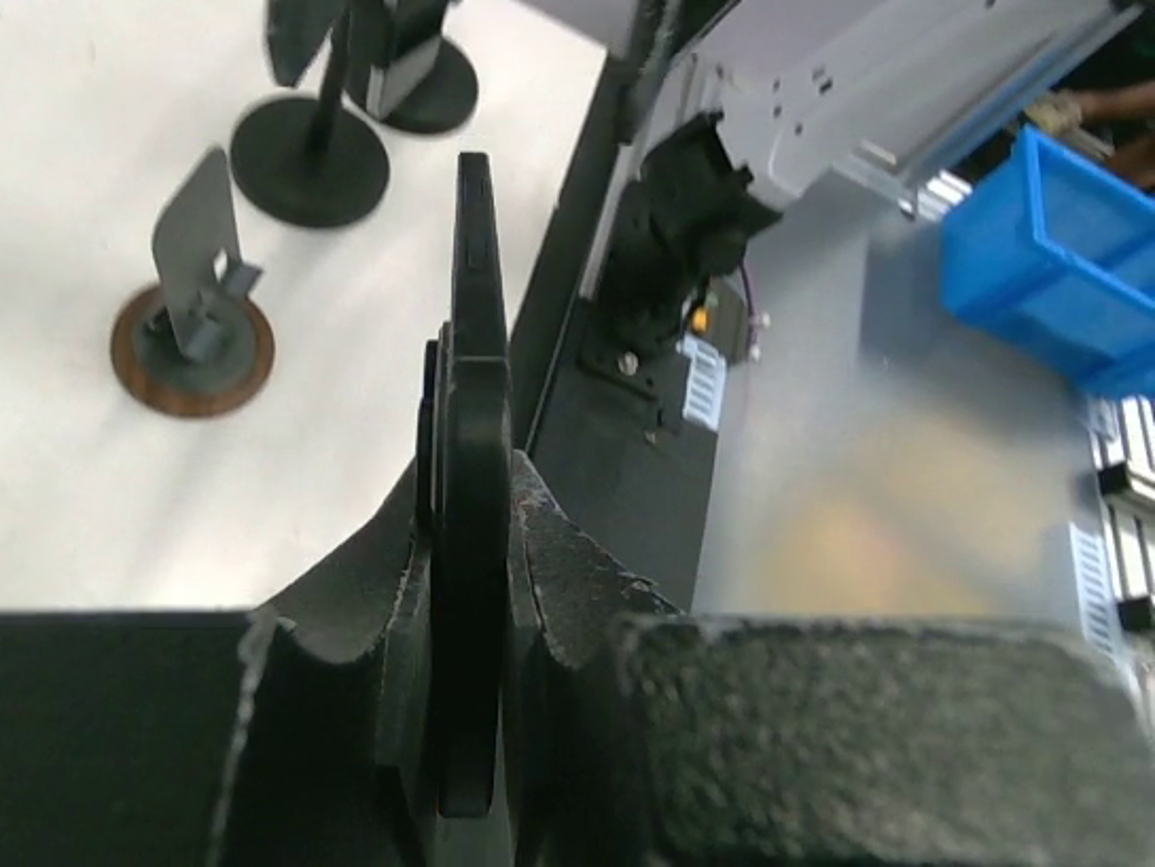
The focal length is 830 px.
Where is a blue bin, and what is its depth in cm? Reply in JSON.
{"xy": [1050, 255], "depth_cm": 67.1}
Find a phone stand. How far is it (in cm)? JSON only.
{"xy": [198, 327], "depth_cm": 44.7}
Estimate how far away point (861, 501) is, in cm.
62.9
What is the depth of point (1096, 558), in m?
0.69
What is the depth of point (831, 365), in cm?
68.6
